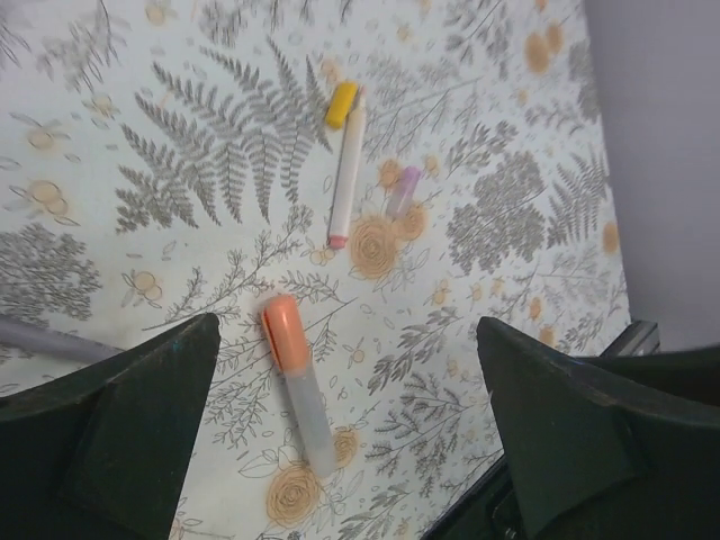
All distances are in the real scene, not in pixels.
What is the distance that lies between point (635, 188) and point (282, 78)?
1.602 feet

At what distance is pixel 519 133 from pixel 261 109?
10.35 inches

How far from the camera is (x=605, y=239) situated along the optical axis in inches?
20.53

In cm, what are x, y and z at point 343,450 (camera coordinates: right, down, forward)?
(-0.5, 12.2, 30.5)

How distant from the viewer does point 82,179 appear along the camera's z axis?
0.211m

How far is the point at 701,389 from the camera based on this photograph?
21.6 centimetres

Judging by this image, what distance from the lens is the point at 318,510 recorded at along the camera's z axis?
29.4 cm

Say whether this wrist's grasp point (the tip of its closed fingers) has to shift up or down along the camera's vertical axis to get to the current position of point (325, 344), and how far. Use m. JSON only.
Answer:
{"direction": "down", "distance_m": 0.029}

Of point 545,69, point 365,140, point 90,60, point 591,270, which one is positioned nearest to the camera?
point 90,60

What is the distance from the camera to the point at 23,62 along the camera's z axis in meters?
0.196

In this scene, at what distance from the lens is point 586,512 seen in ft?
0.270

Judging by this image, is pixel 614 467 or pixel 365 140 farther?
pixel 365 140

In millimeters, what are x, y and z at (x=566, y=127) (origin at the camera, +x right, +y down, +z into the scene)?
(228, -155, 464)

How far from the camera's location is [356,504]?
1.026 ft

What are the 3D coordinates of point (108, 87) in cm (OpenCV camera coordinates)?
(-12.0, -9.2, 21.6)

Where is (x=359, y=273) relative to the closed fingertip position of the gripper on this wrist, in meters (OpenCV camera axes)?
(0.007, -0.018, 0.160)

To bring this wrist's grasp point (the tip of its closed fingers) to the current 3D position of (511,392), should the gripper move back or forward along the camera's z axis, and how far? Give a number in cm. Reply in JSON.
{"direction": "back", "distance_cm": 2.9}

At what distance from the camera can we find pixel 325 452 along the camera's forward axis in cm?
27.7

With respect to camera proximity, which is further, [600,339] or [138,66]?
[600,339]

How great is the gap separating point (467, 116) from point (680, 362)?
24.3 centimetres

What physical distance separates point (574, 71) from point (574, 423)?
1.636 ft

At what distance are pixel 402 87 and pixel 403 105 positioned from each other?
0.013 metres

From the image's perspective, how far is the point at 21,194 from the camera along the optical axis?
19.7 centimetres

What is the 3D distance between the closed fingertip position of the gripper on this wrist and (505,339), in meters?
0.051

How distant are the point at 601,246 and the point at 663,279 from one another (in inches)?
5.17

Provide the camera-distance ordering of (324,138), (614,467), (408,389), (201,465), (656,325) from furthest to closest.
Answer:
(656,325)
(408,389)
(324,138)
(201,465)
(614,467)

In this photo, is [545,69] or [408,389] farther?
[545,69]
